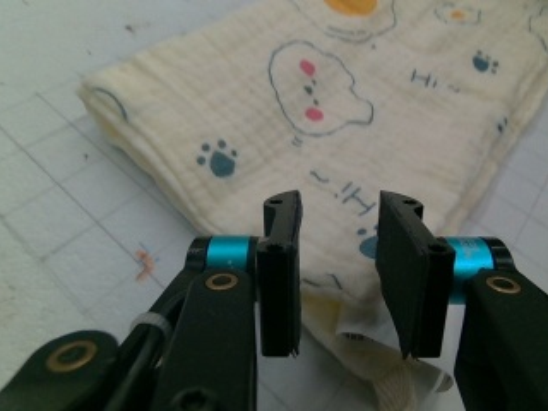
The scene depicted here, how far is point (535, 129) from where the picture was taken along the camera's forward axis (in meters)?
0.182

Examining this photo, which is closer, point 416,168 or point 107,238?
point 107,238

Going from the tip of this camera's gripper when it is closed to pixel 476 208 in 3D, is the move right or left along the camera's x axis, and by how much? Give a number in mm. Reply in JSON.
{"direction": "right", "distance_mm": 67}

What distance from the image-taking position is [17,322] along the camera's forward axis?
114 millimetres

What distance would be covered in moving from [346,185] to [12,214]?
116 millimetres

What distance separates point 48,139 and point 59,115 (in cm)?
1.4

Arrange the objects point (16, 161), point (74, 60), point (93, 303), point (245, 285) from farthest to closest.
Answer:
point (74, 60), point (16, 161), point (93, 303), point (245, 285)

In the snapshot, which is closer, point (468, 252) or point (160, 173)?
point (468, 252)

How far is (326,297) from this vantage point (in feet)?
0.311

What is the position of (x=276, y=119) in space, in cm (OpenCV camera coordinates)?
(0.1, -3.6, 15.6)

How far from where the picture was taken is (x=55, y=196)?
0.139 meters

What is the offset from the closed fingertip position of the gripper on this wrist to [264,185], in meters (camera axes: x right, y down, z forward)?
(-0.022, -0.014, 0.020)

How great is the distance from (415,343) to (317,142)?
100 millimetres

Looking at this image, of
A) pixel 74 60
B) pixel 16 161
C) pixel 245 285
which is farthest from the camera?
pixel 74 60

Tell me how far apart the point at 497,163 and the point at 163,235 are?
0.149 m

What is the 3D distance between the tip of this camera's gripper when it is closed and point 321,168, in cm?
3.7

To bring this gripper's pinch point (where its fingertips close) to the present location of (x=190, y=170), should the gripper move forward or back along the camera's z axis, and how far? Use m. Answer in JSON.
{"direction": "forward", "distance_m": 0.021}

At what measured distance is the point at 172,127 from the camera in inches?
5.49

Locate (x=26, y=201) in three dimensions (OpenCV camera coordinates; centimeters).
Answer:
(-8.7, -0.2, 13.7)

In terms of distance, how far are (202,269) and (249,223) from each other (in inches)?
1.58

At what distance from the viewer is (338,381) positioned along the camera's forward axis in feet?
0.358

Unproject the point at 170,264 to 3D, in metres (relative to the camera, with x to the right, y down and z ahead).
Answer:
(-0.034, 0.020, 0.127)

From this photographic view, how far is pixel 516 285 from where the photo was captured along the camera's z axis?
0.063 m

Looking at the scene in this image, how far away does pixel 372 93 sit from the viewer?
0.178 meters

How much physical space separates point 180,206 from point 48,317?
0.051 metres

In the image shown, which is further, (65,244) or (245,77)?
(245,77)

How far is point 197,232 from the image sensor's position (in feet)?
0.433
